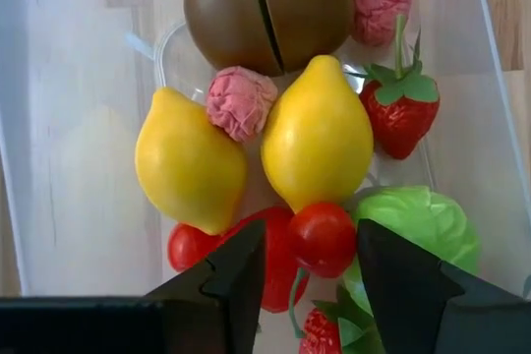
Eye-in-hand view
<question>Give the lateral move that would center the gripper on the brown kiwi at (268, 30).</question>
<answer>17 mm left</answer>
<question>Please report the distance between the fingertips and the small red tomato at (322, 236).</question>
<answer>about 9 mm</answer>
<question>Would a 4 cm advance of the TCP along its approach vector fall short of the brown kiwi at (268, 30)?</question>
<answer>nope</answer>
